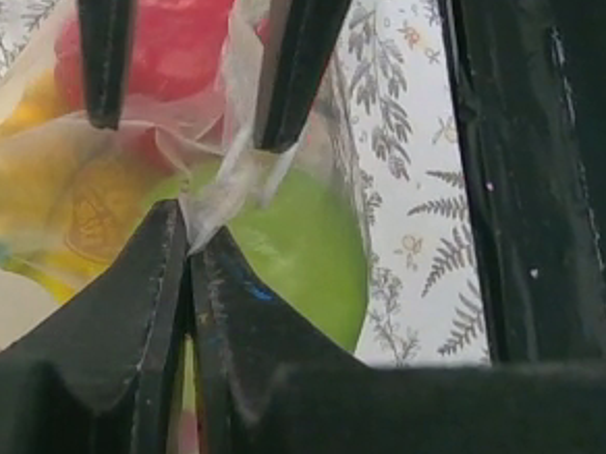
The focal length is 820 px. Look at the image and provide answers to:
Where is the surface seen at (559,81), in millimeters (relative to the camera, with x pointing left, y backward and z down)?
(-155, -511, -89)

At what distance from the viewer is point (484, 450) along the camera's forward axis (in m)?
0.03

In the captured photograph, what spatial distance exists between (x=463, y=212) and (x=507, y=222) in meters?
0.03

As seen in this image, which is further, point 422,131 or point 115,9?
point 422,131

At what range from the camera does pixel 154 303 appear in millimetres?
96

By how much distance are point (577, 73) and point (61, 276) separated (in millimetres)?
410

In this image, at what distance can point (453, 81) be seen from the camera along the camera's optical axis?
1.585ft

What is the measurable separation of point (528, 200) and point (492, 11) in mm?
123

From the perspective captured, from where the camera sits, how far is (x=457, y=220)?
1.484ft

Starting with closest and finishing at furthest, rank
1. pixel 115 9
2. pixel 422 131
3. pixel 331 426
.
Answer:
pixel 331 426
pixel 115 9
pixel 422 131

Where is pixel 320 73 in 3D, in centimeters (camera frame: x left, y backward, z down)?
(-0.2, -11.1, -2.1)

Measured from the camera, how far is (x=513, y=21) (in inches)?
20.23

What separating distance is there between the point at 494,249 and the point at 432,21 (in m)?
0.14

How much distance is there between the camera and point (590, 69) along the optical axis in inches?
20.66

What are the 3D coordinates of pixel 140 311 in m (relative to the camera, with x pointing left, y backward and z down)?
(0.019, -0.094, 0.010)

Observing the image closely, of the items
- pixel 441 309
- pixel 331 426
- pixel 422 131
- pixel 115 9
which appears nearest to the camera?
pixel 331 426

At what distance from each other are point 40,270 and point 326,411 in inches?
6.86

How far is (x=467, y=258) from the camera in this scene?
44.7 cm

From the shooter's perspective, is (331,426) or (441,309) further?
(441,309)

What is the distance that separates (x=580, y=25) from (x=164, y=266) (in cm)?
48.6

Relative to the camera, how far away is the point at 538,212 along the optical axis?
475mm

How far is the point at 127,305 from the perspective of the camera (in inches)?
3.73
